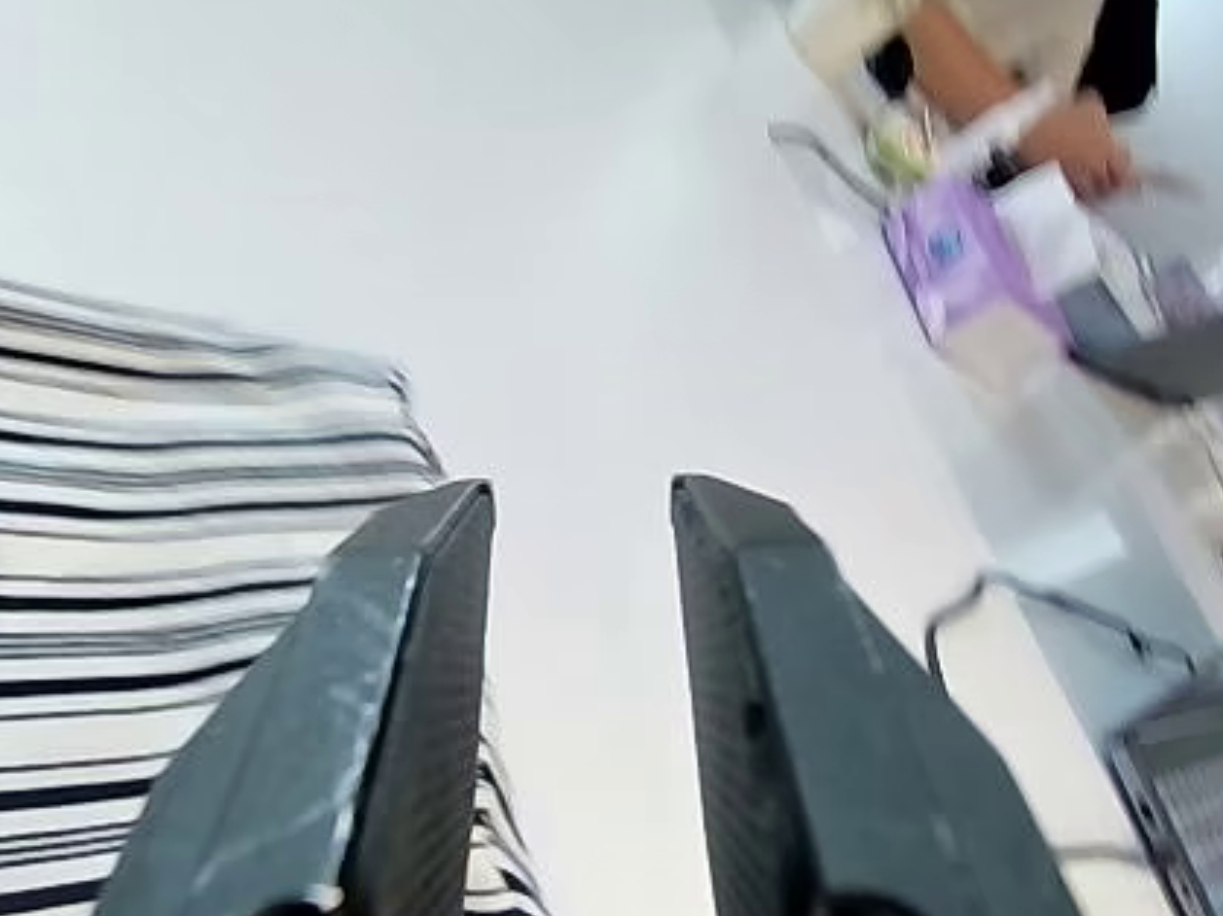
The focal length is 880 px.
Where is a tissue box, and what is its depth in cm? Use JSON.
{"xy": [985, 313], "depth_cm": 62.2}
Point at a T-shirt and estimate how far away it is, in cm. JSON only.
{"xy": [1028, 1], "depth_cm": 118.5}
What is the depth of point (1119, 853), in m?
0.437
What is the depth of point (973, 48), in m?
1.007
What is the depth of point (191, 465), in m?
0.218
